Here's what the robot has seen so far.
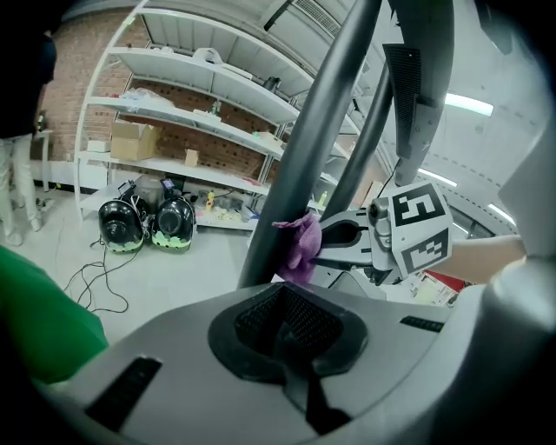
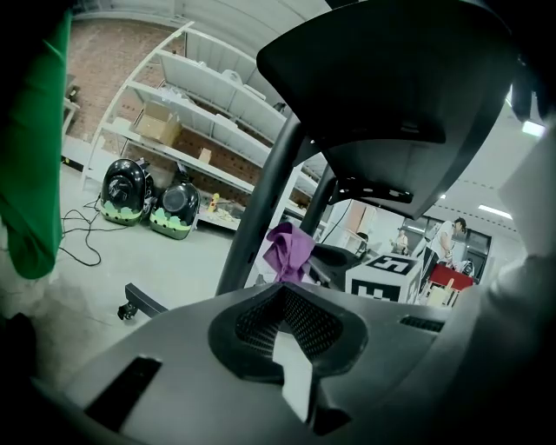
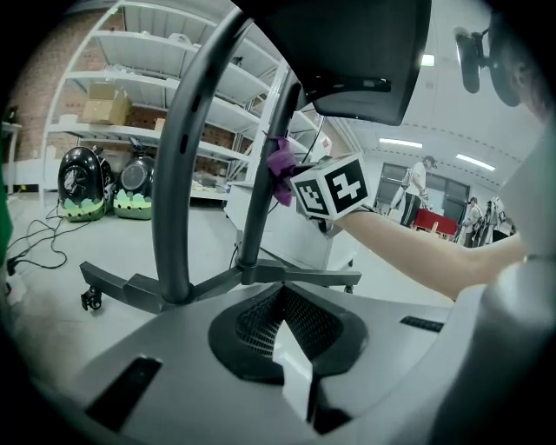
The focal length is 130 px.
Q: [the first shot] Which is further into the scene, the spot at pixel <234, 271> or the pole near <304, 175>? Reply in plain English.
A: The spot at pixel <234, 271>, I'd say.
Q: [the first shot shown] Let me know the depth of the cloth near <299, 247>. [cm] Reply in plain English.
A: Looks like 15.0 cm.
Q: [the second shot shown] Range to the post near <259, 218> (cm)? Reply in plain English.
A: Around 20.0 cm.
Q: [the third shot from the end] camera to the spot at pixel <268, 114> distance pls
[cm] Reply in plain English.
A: 128.2 cm, roughly.
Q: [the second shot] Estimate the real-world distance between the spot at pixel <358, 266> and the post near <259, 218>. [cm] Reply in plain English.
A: Estimated: 15.0 cm.
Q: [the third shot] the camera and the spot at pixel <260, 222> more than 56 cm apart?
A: No.
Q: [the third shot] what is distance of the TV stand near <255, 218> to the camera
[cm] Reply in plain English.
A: Its depth is about 30.4 cm.
